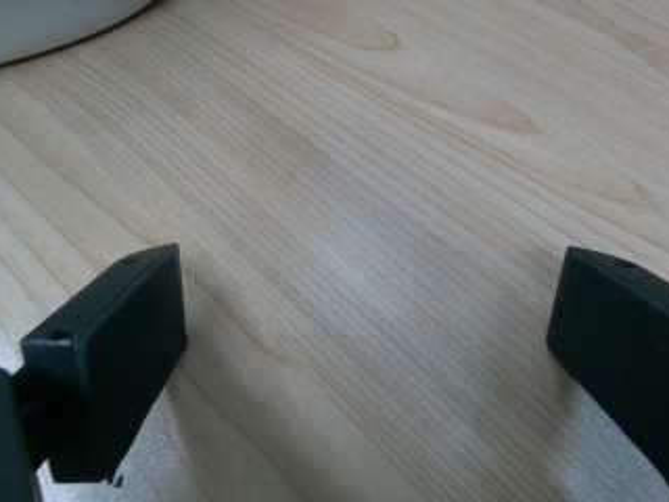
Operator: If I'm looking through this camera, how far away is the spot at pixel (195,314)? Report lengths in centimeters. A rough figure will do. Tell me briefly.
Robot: The spot at pixel (195,314) sits 11 cm from the camera.
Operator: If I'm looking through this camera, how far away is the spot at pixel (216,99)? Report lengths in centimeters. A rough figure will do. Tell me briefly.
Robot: The spot at pixel (216,99) sits 14 cm from the camera.
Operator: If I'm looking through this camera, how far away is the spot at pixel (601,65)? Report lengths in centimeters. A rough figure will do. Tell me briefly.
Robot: The spot at pixel (601,65) sits 15 cm from the camera.
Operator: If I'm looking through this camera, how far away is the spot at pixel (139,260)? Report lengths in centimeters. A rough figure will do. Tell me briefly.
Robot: The spot at pixel (139,260) sits 8 cm from the camera.
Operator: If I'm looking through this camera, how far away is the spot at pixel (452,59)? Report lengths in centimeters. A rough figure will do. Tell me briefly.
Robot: The spot at pixel (452,59) sits 15 cm from the camera.
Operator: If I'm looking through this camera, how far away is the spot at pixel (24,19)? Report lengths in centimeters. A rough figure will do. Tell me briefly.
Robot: The spot at pixel (24,19) sits 13 cm from the camera.
